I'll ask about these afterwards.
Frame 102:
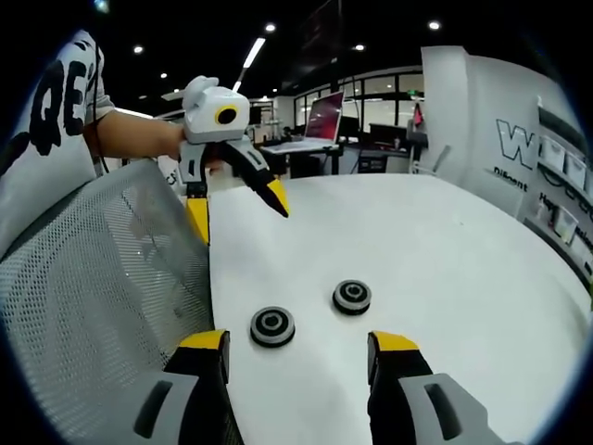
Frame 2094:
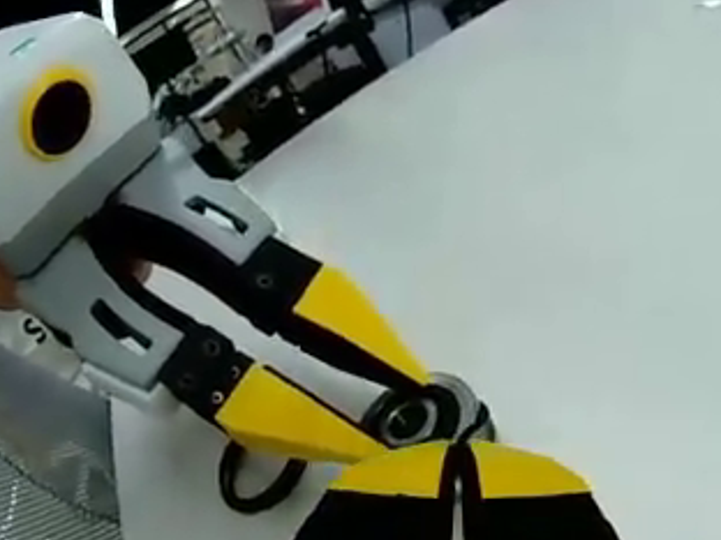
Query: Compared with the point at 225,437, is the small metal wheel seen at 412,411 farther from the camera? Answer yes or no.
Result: No.
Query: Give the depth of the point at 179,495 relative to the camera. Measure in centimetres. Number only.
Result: 20.3
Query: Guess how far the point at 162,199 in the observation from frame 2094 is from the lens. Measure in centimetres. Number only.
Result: 16.8
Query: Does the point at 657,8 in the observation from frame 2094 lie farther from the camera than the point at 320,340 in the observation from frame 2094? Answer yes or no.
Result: Yes.
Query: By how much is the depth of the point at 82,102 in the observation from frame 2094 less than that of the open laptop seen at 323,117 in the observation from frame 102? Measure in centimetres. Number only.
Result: 59.0
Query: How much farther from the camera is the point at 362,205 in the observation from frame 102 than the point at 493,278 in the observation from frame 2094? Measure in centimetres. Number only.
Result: 26.5
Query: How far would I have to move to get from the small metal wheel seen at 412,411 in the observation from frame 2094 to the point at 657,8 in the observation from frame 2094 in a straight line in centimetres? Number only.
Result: 46.0
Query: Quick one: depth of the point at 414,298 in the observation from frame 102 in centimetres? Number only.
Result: 20.9
